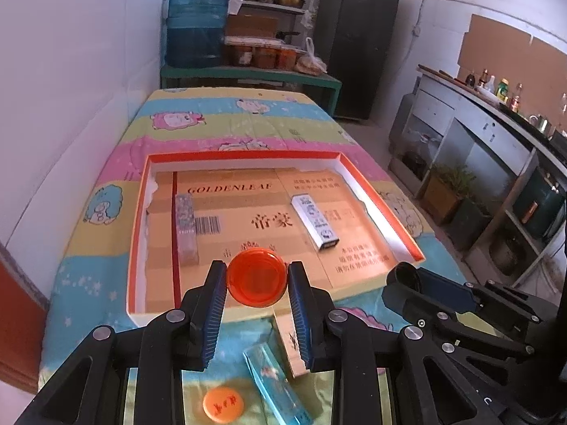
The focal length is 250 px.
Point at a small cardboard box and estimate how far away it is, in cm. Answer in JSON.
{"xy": [291, 347], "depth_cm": 17.1}
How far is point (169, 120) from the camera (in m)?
0.486
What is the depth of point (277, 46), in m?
0.959
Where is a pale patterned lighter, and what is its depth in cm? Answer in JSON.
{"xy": [186, 225], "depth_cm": 24.4}
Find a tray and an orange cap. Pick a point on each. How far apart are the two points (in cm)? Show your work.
Tray: pixel (373, 198), depth ≈ 32.3 cm
Orange cap: pixel (257, 278), depth ≈ 12.0 cm
Gap across the image ≈ 16.5 cm
Depth gap = 32.3 − 12.0 = 20.3 cm
Total distance = √(gap across the image² + depth gap²) = √(16.5² + 20.3²) = 26.2 cm
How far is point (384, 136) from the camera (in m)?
2.048
